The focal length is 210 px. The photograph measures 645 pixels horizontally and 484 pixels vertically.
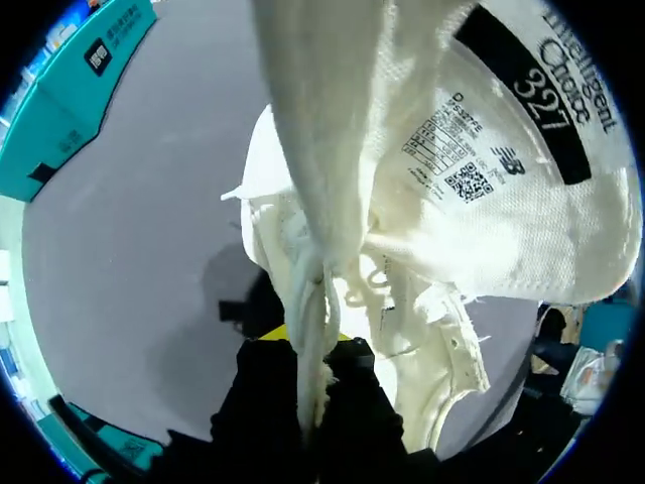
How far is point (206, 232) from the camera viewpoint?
152mm

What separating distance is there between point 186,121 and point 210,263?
14.0 cm

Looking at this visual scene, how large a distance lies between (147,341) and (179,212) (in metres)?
0.125

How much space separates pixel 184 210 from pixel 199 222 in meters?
0.018

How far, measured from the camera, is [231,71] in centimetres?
16.4

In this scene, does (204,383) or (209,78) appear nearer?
(204,383)

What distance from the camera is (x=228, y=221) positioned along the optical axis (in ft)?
0.507

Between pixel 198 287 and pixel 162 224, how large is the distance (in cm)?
6.3

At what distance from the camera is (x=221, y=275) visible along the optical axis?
151 millimetres

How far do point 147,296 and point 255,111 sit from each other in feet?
0.632

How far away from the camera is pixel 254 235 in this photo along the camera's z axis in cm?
15.1

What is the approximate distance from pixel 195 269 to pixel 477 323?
289mm

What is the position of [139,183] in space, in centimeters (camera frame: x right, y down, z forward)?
(-16.6, -5.5, 14.4)

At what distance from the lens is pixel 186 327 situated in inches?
5.63

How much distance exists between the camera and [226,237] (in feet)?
0.504

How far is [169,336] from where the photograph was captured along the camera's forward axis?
5.49 inches

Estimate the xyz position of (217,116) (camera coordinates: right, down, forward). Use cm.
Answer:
(-9.2, -11.6, 15.9)

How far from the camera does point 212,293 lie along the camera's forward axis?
5.86 inches

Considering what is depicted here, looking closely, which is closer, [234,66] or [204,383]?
[204,383]

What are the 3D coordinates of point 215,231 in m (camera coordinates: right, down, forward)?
(-0.078, -0.008, 0.153)
